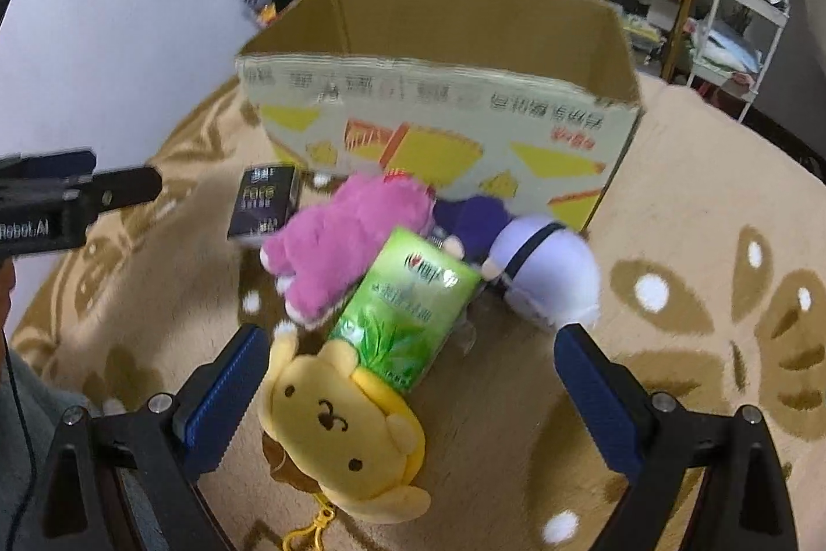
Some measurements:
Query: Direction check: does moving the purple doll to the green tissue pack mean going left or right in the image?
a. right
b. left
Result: b. left
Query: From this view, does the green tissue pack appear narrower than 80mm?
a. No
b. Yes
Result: b. Yes
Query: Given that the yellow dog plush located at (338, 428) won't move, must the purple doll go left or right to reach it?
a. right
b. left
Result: b. left
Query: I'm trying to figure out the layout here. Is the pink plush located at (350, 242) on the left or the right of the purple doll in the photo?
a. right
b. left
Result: b. left
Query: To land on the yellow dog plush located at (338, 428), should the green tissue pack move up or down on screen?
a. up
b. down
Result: b. down
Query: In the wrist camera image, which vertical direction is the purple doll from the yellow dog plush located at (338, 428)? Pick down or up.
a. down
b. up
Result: b. up
